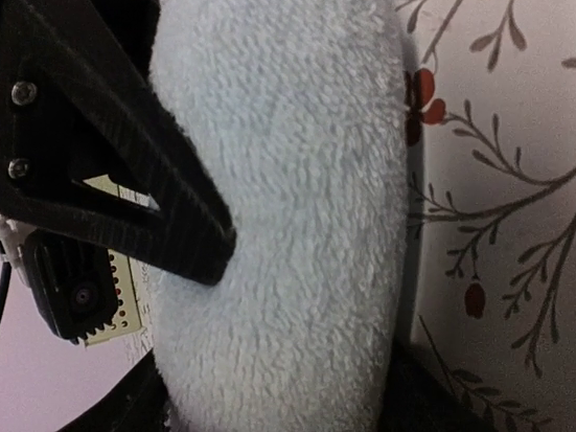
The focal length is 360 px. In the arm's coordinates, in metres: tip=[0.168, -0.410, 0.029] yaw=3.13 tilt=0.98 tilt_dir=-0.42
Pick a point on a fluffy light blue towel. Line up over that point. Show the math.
Fluffy light blue towel: at (277, 63)
Spot straight below the gripper: (342, 328)
Gap right in the image ≈ 0.023 m (measured parallel to the ground, though from here the point appears left of the landing spot)
Gap up in the image ≈ 0.074 m
Image right, in the arm's axes = (cos(yaw), sin(yaw)) = (cos(3.13), sin(3.13)) = (-1.000, 0.012)
Image up, in the arm's axes = (-sin(yaw), cos(yaw)) = (-0.012, -1.000)
Move = gap right × image right + gap up × image up = 0.023 × (-1.000, 0.012) + 0.074 × (-0.012, -1.000) = (-0.024, -0.074) m
Target = tip + move = (0.168, -0.410) + (-0.024, -0.074) = (0.144, -0.484) m
Length of the move = √((-0.024)² + (-0.074)²) = 0.078 m
Lined up before the move (within 0.02 m)? 0.078 ≥ 0.02, so no
